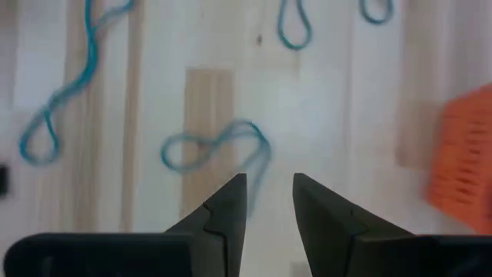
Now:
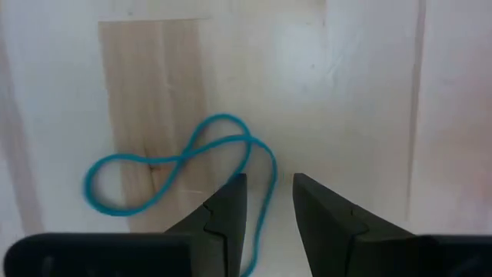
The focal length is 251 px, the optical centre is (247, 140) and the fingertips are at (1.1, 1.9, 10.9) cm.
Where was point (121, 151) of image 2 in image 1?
[184, 134]
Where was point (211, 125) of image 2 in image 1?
[237, 125]
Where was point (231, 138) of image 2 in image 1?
[247, 132]
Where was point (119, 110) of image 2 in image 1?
[188, 111]
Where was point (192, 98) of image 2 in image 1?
[227, 109]
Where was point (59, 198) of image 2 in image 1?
[145, 157]
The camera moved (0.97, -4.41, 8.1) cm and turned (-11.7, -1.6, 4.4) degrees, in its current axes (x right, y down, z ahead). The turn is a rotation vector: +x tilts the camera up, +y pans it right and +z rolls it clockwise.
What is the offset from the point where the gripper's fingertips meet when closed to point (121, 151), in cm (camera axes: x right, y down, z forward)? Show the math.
Match in image 1: (184, 134)
Lens distortion: small
With the camera's turn undone = (184, 134) rotated by (11.7, 1.6, -4.4) degrees = (188, 87)
Shift in x = 188 - 121 = 67 px
Pixels from centre = 188 - 247 = -59 px
Depth = (focal length * move right - pixels from centre * move ahead) / shift = (251 * 0.97 - (-59) * 8.1) / 67 = (243.47 - (-477.9)) / 67 = 721.37 / 67 = 10.8 cm
Right of the camera = (x - centre x) * depth / focal length = (121 - 247) * 10.8 / 251 = -5.4 cm
Down from the camera = (y - centre y) * depth / focal length = (151 - 140) * 10.8 / 251 = 0.5 cm
From the fingertips = (right, down, depth) - fingertips = (-5.4, 0.5, 10.8) - (1.1, 1.9, 10.9) = (-6.5, -1.4, -0.1) cm
Between the fingers? no
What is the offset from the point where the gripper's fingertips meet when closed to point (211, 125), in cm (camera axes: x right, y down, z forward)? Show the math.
Match in image 1: (237, 125)
Lens distortion: small
With the camera's turn undone = (237, 125) rotated by (11.7, 1.6, -4.4) degrees = (241, 73)
Shift in y = 73 - 125 = -52 px
Pixels from centre = 73 - 140 = -67 px
Depth = (focal length * move down - pixels from centre * move ahead) / shift = (251 * (-4.41) - (-67) * 8.1) / (-52) = (-1106.91 - (-542.7)) / (-52) = -564.21 / (-52) = 10.9 cm
Right of the camera = (x - centre x) * depth / focal length = (211 - 247) * 10.9 / 251 = -1.6 cm
Down from the camera = (y - centre y) * depth / focal length = (125 - 140) * 10.9 / 251 = -0.7 cm
From the fingertips = (right, down, depth) - fingertips = (-1.6, -0.7, 10.9) - (1.1, 1.9, 10.9) = (-2.7, -2.6, 0.0) cm
Between the fingers? no
